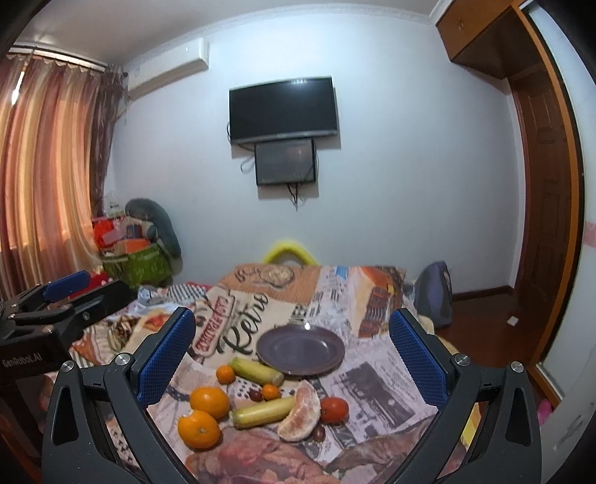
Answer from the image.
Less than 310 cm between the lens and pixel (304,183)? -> yes
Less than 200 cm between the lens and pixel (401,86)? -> yes
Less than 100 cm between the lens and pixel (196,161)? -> no
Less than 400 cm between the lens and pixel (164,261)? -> yes
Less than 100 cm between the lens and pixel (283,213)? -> no
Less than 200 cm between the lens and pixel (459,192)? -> yes
